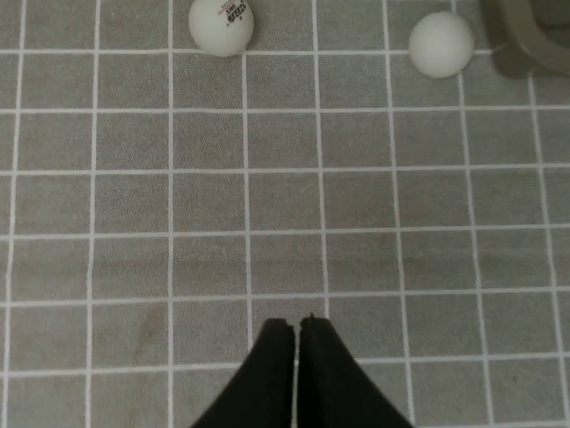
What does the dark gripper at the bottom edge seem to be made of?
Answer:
It looks like dark plastic or rubber, though the shadow makes it hard to be sure.
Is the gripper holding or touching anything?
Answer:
No, the gripper does not appear to be holding anything.
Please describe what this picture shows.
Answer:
Two white balls, one with dark printing on it, sit near the top of a grey surface with a white grid, with part of a grey-brown object in the top right corner and a dark gripper at the bottom.
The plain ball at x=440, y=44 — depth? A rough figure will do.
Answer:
334 millimetres
